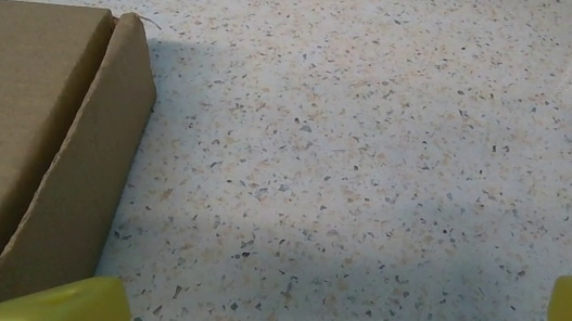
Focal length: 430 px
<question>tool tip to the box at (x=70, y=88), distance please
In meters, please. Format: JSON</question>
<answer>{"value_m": 0.117}</answer>
